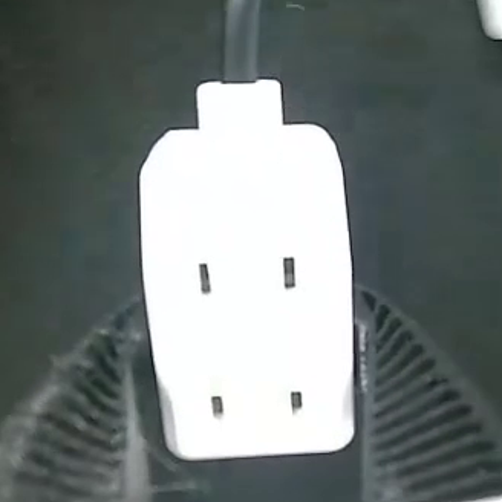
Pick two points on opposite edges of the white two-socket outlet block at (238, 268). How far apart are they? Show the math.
Actual span ≈ 3.4 cm
Endpoints: (142, 275), (351, 262)
Span in the image = sqrt((351 - 142)^2 + (275 - 262)^2) = 209 px
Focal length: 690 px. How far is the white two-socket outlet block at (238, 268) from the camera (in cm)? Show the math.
Distance = focal length * actual span / span in the image = 690 * 3.4 / 209 = 11.2 cm
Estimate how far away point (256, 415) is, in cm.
11.8
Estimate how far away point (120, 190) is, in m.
0.183
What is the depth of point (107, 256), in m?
0.182
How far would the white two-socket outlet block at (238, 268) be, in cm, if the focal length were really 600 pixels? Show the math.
Distance = focal length * actual span / span in the image = 600 * 3.4 / 209 = 9.8 cm
